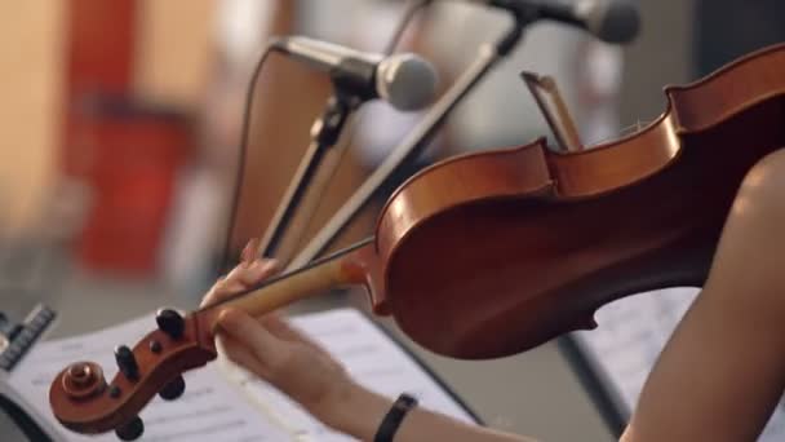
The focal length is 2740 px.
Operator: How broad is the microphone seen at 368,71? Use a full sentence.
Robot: The real width of the microphone seen at 368,71 is roughly 0.04 m.
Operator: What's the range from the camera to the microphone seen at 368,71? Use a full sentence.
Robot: The microphone seen at 368,71 has a depth from the camera of 2.59 m.
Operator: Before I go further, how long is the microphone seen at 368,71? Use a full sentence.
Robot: Tip to tip, the microphone seen at 368,71 measures about 0.16 m.
